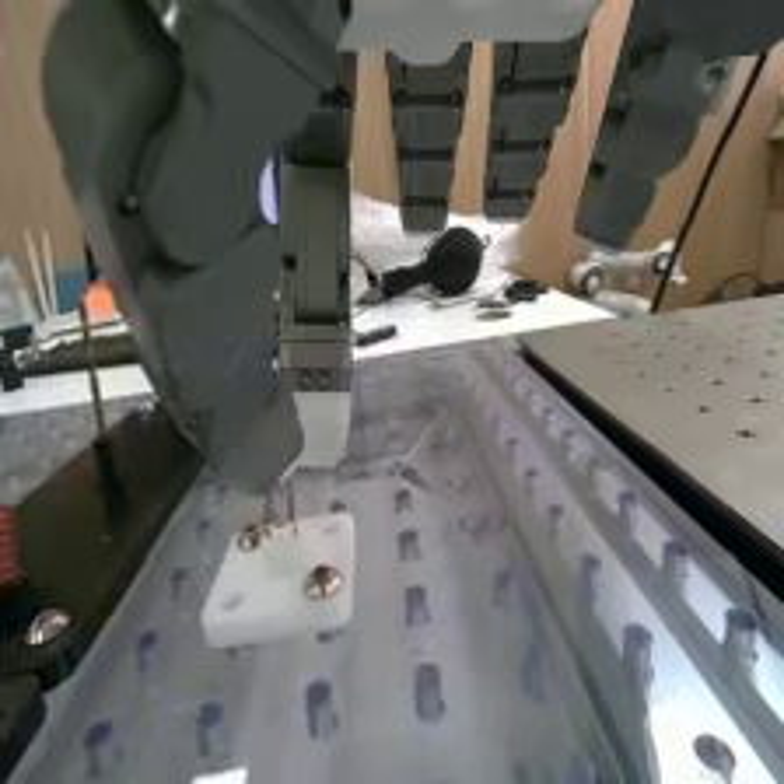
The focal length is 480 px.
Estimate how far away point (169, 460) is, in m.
0.22
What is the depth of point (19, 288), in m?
1.04
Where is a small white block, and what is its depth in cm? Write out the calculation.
Position in the image: (257, 593)
Edges: (207, 596), (351, 567)
Size in the image = √((351 - 207)² + (596 - 567)²) = 147 px
Actual size ≈ 4.0 cm
Depth = focal length × actual size / size in the image = 480 × 4.0 / 147 = 13.1 cm
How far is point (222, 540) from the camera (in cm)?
17.1
